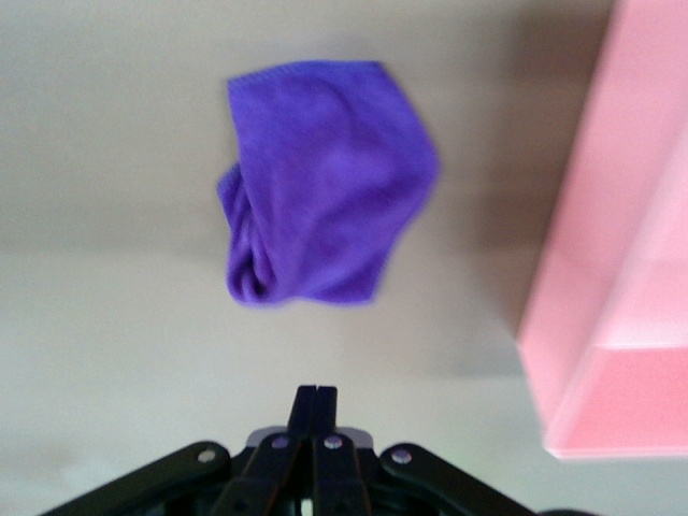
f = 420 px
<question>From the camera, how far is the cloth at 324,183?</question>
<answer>In this image, the depth of the cloth at 324,183 is roughly 0.270 meters.</answer>
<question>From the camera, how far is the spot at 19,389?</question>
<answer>In this image, the depth of the spot at 19,389 is roughly 0.413 meters.</answer>
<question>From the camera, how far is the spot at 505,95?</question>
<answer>In this image, the depth of the spot at 505,95 is roughly 0.254 meters.</answer>
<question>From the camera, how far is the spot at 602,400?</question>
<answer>In this image, the depth of the spot at 602,400 is roughly 0.350 meters.</answer>
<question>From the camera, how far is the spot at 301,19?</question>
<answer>In this image, the depth of the spot at 301,19 is roughly 0.228 meters.</answer>
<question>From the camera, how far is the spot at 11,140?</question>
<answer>In this image, the depth of the spot at 11,140 is roughly 0.264 meters.</answer>
